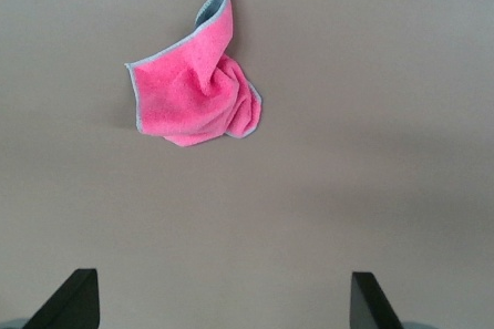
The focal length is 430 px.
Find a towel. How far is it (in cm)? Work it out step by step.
Pixel: (194, 94)
Edge pixels: (133, 87), (229, 57)
Span in the image = sqrt((229 - 133)^2 + (87 - 57)^2) = 101 px
Physical span: about 12.6 cm
Distance from the camera = focal length * physical span / span in the image = 430 * 12.6 / 101 = 53.6 cm
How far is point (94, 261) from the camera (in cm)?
61.4
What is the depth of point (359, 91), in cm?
54.5
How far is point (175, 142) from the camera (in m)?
0.553
